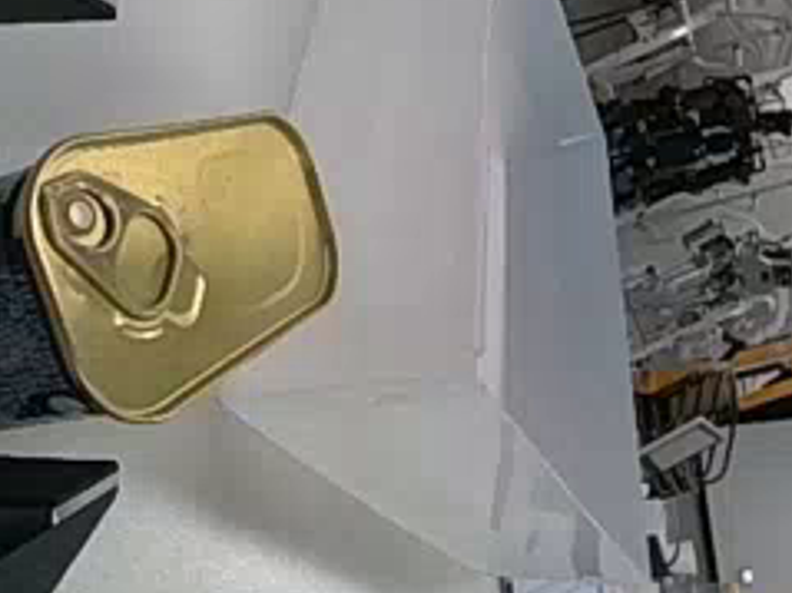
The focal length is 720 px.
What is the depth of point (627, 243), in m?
4.611
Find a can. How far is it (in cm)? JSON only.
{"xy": [84, 283], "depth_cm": 12.8}
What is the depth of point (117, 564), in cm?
17.8
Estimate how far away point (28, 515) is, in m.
0.123
